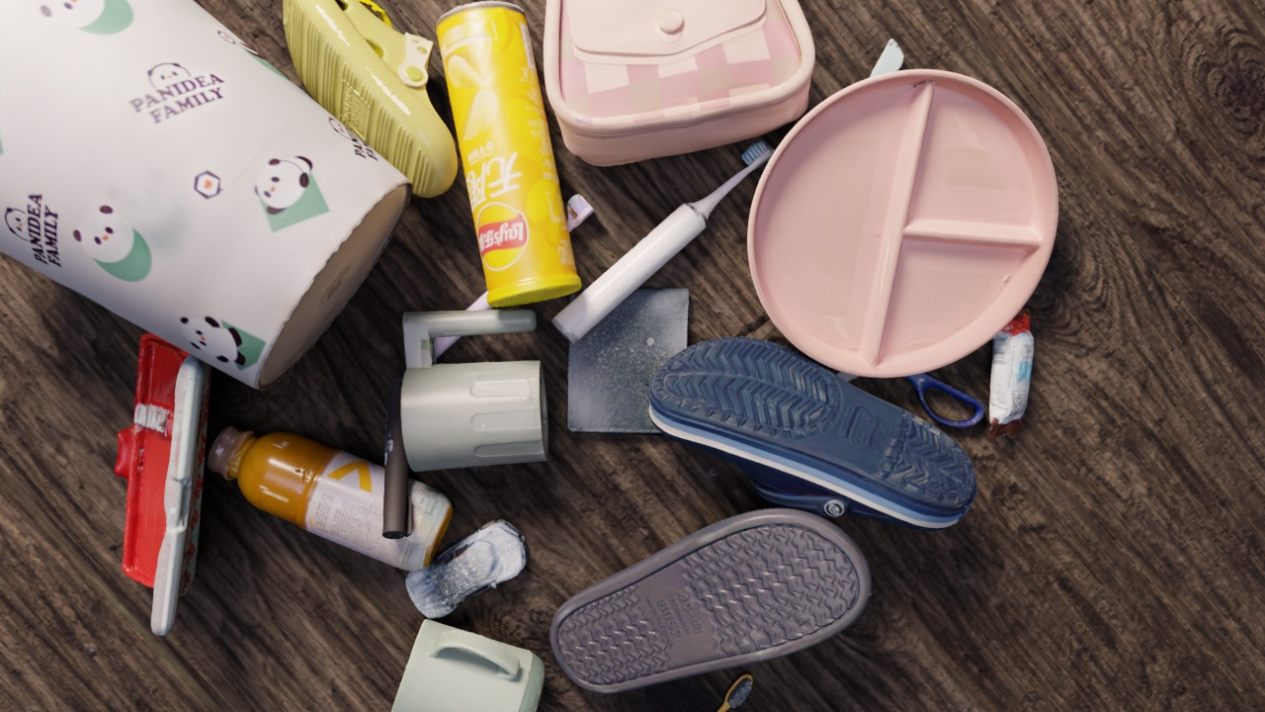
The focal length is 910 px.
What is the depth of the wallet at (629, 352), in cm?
73.1
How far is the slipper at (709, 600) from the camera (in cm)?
72.6
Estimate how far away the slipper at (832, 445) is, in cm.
70.2
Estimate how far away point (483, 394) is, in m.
0.659
